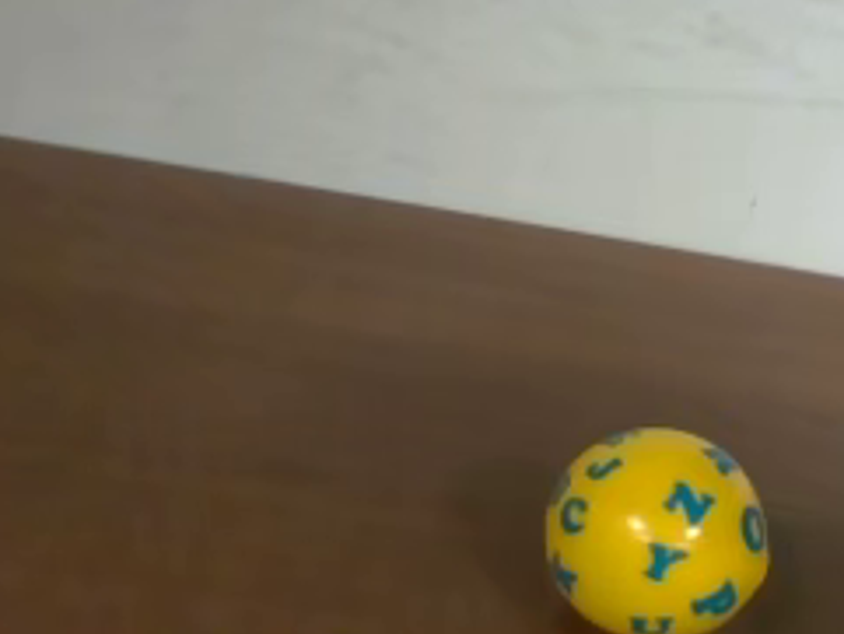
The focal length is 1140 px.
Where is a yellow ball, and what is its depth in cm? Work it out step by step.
Position in the image: (656, 530)
Opposite edges: (552, 551), (764, 520)
Span in the image = √((764 − 552)² + (551 − 520)²) = 214 px
Actual span ≈ 6.2 cm
Depth = focal length × actual span / span in the image = 1140 × 6.2 / 214 = 33.0 cm
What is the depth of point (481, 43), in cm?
57.3
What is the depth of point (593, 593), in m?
0.331
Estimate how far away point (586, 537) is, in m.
0.330
